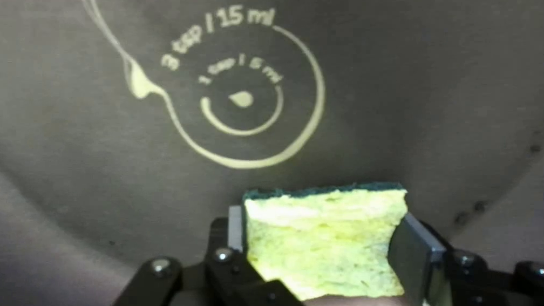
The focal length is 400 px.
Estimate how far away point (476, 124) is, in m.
0.15
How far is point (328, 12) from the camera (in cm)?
12.5
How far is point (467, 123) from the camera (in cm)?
14.5
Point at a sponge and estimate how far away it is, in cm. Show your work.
Location: (327, 243)
Opposite edges: (324, 189), (329, 295)
Span in pixels = √((329 - 324)² + (295 - 189)²) = 106 px
True span ≈ 4.4 cm
Distance = focal length · true span / span in pixels = 400 · 4.4 / 106 = 16.6 cm
